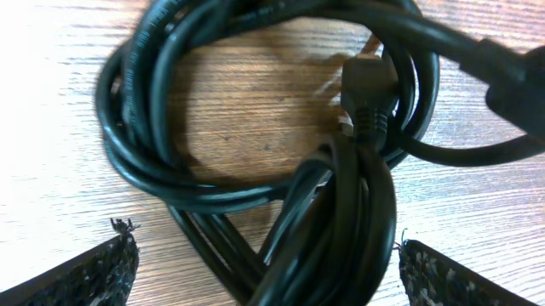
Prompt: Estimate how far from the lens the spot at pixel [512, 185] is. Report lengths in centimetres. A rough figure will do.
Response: 19 centimetres

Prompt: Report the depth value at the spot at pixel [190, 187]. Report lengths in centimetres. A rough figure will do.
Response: 11 centimetres

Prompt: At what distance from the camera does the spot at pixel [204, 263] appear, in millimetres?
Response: 128 millimetres

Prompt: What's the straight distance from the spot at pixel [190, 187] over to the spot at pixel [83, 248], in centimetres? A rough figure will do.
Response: 5 centimetres

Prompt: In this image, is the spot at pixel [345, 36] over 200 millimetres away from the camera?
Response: No

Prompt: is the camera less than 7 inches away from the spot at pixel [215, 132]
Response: Yes

